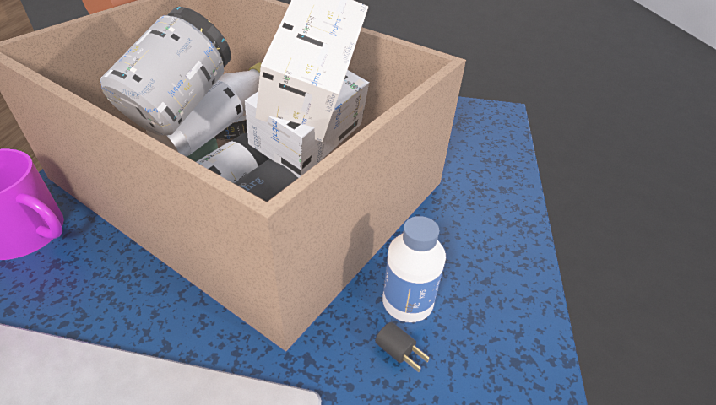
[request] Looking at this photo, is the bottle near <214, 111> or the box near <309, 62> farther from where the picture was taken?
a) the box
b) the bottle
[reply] b)
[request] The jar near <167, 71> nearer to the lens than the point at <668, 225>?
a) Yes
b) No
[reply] a)
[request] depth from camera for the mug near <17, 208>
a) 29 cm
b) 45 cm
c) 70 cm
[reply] b)
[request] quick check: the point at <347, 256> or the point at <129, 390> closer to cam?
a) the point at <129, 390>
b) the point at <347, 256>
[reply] a)
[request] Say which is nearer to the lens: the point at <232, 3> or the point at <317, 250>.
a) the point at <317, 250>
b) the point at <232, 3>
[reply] a)
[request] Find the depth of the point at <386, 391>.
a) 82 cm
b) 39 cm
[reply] b)
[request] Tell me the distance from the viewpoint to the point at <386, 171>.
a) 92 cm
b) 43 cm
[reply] b)
